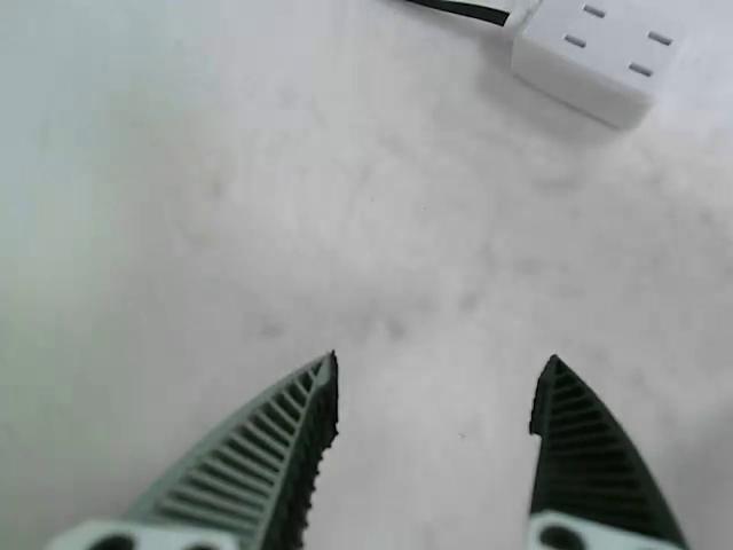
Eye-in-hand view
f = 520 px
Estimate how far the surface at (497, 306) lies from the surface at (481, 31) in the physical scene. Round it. 9 cm
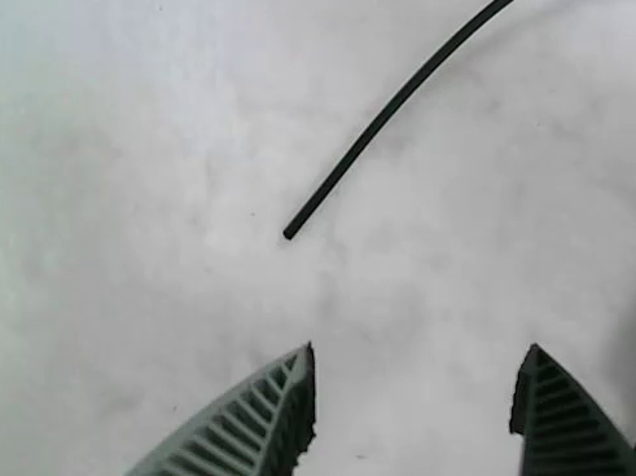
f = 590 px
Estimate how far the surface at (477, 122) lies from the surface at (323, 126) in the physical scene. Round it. 4 cm
